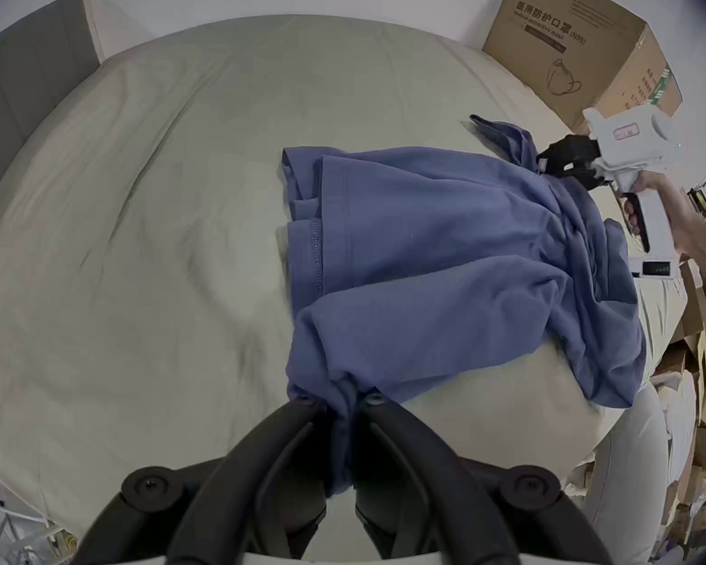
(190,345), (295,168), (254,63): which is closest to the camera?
(190,345)

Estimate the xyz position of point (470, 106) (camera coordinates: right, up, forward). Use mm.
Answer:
(192, 281, 325)

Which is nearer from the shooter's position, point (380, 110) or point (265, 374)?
point (265, 374)

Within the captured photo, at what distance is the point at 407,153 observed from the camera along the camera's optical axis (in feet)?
0.702

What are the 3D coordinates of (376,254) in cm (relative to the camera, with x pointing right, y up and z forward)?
(1.6, 1.8, 17.0)

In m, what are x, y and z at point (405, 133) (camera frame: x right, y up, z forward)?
(0.059, 0.161, 0.246)

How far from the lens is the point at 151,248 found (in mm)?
149

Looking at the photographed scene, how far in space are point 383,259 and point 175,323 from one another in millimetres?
143

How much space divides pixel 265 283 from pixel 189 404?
0.301ft

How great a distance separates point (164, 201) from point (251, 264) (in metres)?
0.100

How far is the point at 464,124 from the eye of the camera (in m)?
0.287

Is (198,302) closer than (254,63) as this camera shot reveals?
Yes

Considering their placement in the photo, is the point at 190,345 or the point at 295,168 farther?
the point at 295,168

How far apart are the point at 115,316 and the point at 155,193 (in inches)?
4.21

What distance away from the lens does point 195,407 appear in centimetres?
12.4

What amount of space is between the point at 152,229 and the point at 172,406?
0.424ft

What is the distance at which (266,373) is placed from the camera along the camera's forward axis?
0.462 ft

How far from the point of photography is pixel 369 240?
170mm

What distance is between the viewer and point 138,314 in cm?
13.3

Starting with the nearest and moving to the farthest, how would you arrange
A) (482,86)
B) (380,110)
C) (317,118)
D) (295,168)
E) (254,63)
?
(295,168)
(317,118)
(380,110)
(254,63)
(482,86)

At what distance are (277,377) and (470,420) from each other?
0.463 feet

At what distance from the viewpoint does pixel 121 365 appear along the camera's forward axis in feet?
0.394

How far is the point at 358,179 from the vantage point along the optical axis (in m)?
0.184
